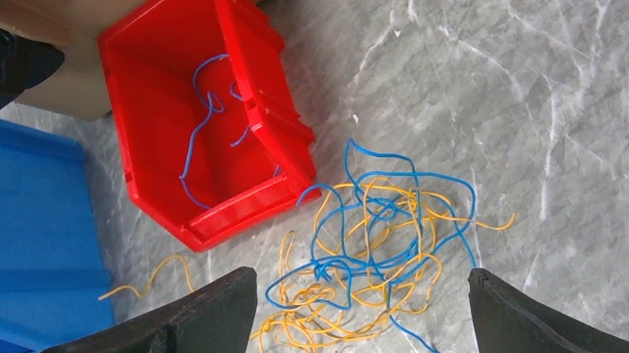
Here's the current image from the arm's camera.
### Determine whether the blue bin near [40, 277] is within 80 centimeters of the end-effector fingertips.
Yes.

